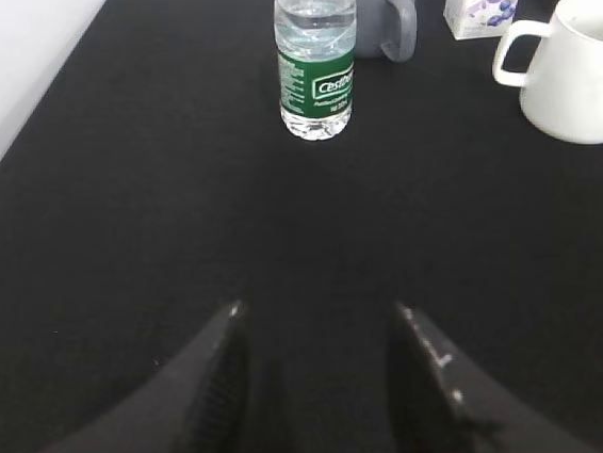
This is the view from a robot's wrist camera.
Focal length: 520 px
If I'm looking through this camera, how far away is the spot at (375, 418)? Use cm. -> 27.6 cm
Tell me the distance between the spot at (362, 50) and the spot at (409, 403). Use cm. -> 43.6 cm
Work out how far the spot at (362, 50) is from the camera's viewpoint. Use cm. -> 48.4 cm
The spot at (409, 403) — depth? Use cm. -> 9.6 cm
